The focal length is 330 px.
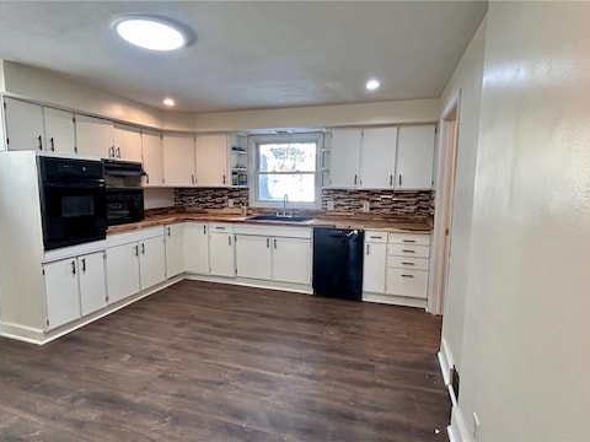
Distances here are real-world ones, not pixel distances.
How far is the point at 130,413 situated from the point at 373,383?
1583 mm

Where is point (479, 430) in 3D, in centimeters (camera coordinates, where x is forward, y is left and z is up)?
(144, -79, -90)

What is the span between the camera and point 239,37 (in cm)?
207

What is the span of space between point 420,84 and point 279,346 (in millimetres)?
2707

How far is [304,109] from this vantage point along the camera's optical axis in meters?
4.09

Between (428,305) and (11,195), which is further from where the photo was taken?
(428,305)

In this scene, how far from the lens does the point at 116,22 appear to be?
6.12 ft

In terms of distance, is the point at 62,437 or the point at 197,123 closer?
the point at 62,437

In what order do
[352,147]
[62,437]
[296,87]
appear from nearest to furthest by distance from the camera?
[62,437], [296,87], [352,147]

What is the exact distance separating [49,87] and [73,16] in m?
1.41

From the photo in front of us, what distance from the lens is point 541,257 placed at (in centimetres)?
96

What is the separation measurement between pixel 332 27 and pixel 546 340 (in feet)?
6.08

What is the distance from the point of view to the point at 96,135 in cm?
350

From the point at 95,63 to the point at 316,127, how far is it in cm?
240

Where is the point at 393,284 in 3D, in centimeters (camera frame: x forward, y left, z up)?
(377, -111, -72)

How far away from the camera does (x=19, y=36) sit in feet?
6.81

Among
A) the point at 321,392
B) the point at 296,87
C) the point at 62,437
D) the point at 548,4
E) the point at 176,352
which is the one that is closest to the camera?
the point at 548,4

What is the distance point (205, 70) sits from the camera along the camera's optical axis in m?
2.70

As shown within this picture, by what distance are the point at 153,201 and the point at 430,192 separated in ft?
12.5

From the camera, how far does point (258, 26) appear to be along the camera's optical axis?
1920 mm

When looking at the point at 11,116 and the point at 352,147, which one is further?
the point at 352,147

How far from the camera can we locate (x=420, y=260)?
12.0 feet

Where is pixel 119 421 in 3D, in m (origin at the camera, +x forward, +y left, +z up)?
(1.91, 1.03, -1.18)
